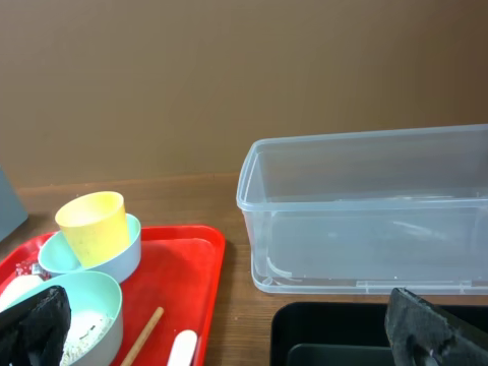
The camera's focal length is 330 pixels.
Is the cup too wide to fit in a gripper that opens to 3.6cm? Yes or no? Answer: yes
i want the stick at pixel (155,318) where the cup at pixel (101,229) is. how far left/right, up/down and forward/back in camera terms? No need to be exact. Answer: left: 6cm, then up: 8cm, then forward: 3cm
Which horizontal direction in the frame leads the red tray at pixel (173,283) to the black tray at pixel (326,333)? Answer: right
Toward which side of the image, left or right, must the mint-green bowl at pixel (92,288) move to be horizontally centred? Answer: right
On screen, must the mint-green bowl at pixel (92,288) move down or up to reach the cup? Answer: up
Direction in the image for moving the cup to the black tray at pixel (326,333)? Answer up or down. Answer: down
